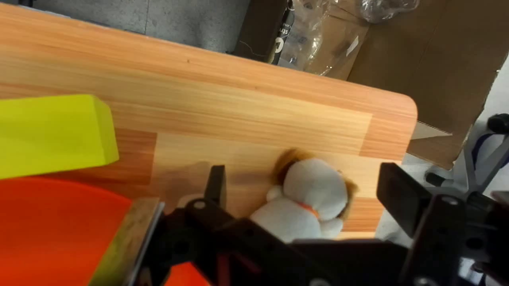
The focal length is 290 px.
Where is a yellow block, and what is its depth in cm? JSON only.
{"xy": [49, 135], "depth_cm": 10.5}
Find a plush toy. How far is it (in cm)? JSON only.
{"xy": [314, 191], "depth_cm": 17.0}
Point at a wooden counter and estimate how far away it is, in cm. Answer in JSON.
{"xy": [239, 103], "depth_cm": 16.2}
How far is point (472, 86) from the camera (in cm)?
52.2
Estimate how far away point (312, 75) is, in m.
0.17
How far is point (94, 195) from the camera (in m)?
0.14
